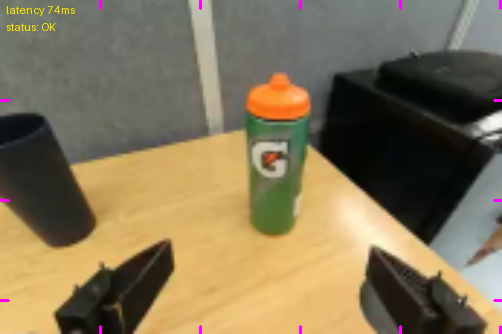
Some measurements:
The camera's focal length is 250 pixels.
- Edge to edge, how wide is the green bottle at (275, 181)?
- 71 millimeters.
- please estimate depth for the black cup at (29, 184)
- 274 millimeters.
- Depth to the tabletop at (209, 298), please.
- 300 millimeters.
